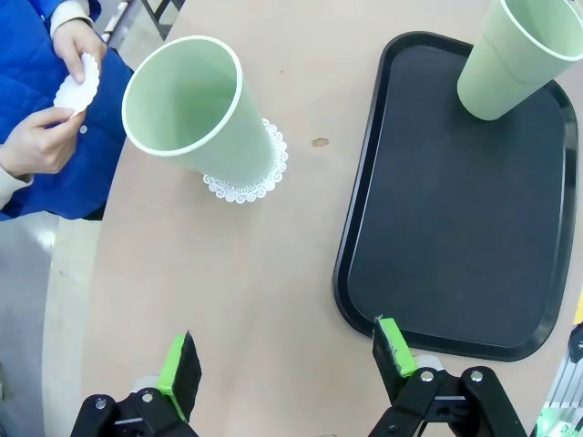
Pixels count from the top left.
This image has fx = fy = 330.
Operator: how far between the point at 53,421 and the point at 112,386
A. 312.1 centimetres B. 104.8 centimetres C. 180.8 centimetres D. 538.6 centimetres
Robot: C
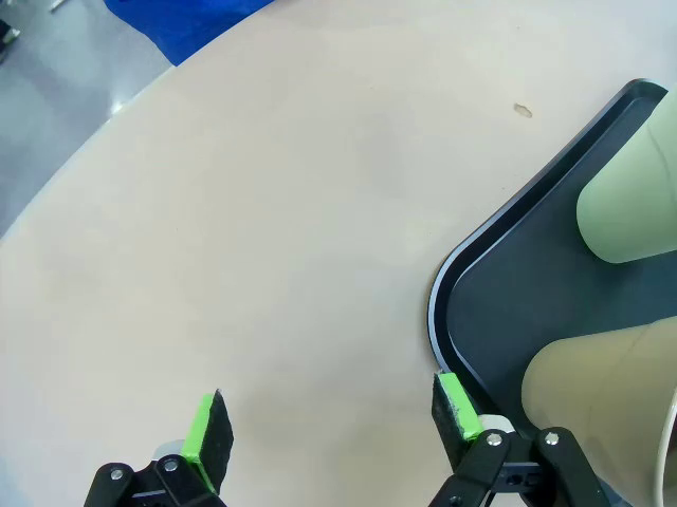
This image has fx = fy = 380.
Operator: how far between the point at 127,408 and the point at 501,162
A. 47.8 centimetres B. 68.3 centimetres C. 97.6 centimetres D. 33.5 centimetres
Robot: D
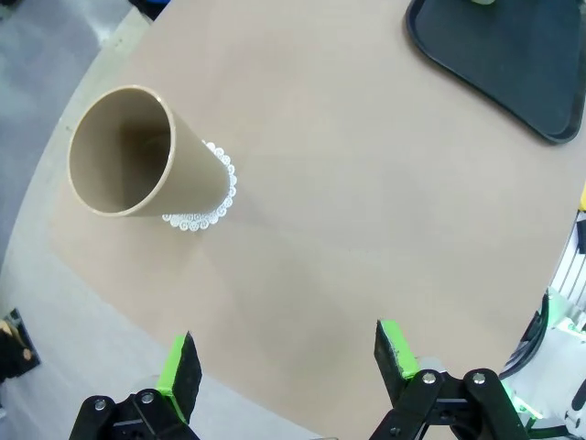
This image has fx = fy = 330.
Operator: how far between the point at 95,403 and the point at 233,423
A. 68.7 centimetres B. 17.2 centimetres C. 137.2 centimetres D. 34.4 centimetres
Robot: C
